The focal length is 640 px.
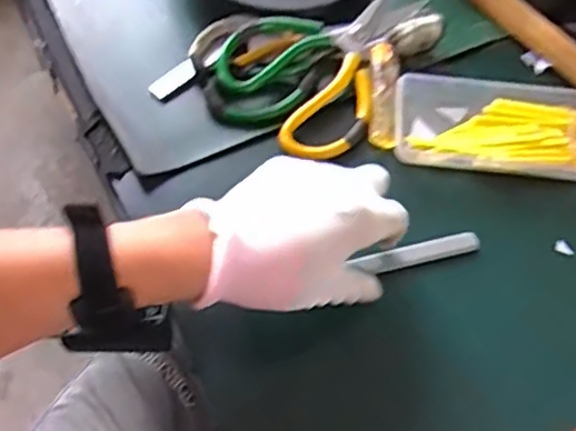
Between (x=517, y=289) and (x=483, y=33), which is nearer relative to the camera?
(x=517, y=289)

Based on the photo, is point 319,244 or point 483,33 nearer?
point 319,244

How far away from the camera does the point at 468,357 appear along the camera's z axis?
0.47 meters

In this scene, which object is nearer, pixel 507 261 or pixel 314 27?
pixel 507 261

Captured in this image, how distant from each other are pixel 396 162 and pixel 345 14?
0.16 metres

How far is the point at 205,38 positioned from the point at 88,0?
129mm

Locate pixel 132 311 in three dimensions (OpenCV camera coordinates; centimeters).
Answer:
(-9.1, 5.7, 36.2)

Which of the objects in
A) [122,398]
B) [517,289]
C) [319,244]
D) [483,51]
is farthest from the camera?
[483,51]

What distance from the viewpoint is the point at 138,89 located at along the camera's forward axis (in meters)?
0.55

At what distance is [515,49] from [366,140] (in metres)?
0.17

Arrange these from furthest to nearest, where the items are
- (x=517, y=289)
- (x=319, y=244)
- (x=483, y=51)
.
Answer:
(x=483, y=51), (x=517, y=289), (x=319, y=244)

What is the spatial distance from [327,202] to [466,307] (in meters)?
0.15

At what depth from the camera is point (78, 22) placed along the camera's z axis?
58.2cm

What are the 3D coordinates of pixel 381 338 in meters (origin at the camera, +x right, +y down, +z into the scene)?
(0.066, 0.091, 0.471)

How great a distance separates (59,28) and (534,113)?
40.5cm

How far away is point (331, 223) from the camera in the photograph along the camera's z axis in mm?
382

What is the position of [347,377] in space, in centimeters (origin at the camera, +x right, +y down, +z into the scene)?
(4.2, 12.0, 47.0)

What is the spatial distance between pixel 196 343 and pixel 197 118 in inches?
7.54

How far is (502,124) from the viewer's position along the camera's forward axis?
541 mm

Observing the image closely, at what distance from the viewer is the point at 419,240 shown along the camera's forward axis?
485mm

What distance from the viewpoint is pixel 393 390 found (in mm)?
471

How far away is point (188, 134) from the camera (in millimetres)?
519

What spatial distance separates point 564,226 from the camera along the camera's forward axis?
0.51m
